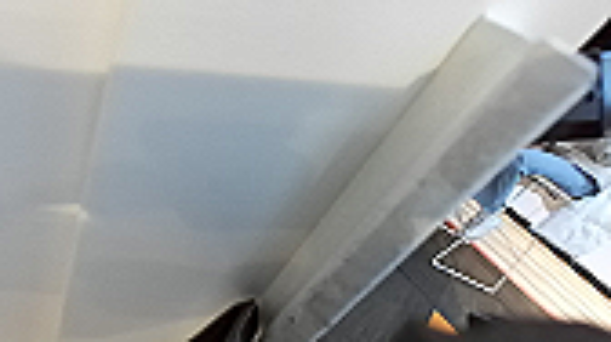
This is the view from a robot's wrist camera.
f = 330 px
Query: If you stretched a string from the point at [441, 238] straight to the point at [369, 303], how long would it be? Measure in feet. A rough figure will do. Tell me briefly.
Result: It comes to 4 ft.
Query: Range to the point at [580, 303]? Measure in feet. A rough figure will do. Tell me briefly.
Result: Around 8 ft.
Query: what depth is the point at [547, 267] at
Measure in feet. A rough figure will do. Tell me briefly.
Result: Estimated at 9 ft.
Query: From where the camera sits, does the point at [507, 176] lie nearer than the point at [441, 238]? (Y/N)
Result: Y
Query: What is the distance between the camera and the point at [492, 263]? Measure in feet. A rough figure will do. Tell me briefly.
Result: It's 8 ft away.
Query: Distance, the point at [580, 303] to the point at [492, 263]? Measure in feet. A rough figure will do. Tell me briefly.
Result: Straight line: 3 ft.
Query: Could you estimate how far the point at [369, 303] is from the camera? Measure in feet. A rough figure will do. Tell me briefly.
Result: 5 ft, roughly.
